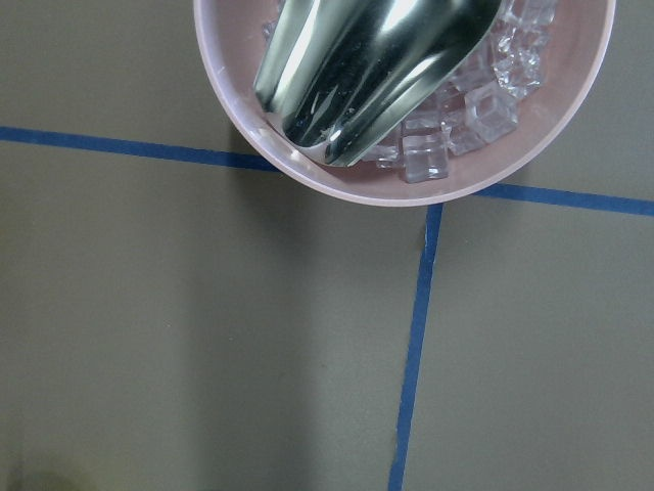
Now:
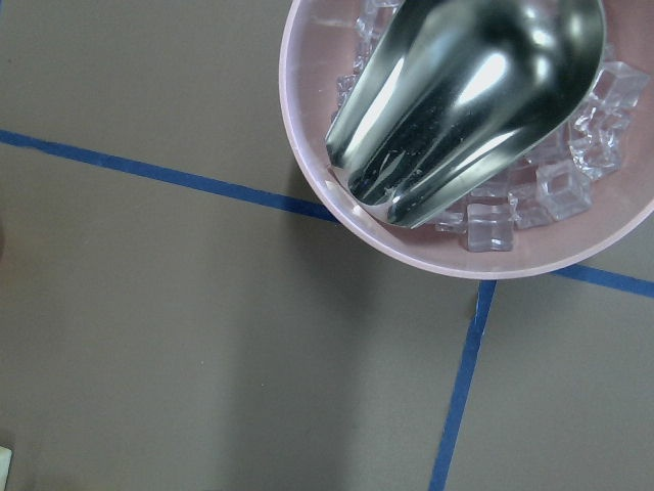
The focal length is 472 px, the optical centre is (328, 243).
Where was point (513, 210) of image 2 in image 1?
[447, 138]
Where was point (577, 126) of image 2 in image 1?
[501, 48]
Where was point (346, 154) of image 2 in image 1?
[276, 98]
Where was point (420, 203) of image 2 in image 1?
[355, 139]
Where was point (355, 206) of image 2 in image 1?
[292, 151]
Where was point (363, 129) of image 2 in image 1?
[289, 71]
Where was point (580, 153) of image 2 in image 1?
[505, 75]
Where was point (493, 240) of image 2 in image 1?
[430, 170]
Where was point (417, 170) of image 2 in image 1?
[349, 108]
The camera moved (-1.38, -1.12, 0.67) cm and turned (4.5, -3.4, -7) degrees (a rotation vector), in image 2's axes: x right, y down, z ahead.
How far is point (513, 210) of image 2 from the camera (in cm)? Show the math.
In image 1: (447, 138)
Lens distortion: small
Corrected for the turn = (447, 138) rotated by (-4.5, 3.4, 7) degrees = (485, 192)
Shift in x = 485 - 513 = -28 px
Pixels from centre = 485 - 328 = 157 px
Depth = (focal length * move right - pixels from centre * move ahead) / shift = (472 * (-1.38) - 157 * 0.67) / (-28) = (-651.36 - 105.19) / (-28) = -756.55 / (-28) = 27.0 cm
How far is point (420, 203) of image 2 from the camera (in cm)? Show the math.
In image 1: (355, 139)
Lens distortion: small
Corrected for the turn = (355, 139) rotated by (-4.5, 3.4, 7) degrees = (393, 182)
Shift in x = 393 - 420 = -27 px
Pixels from centre = 393 - 328 = 65 px
Depth = (focal length * move right - pixels from centre * move ahead) / shift = (472 * (-1.38) - 65 * 0.67) / (-27) = (-651.36 - 43.55) / (-27) = -694.91 / (-27) = 25.7 cm
